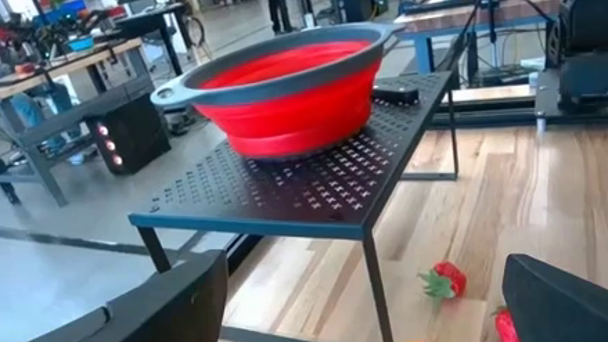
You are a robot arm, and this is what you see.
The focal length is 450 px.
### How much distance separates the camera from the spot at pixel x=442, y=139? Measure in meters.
0.69

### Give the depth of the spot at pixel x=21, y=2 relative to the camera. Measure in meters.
4.07

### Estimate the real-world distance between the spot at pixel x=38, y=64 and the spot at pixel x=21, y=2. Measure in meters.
1.16

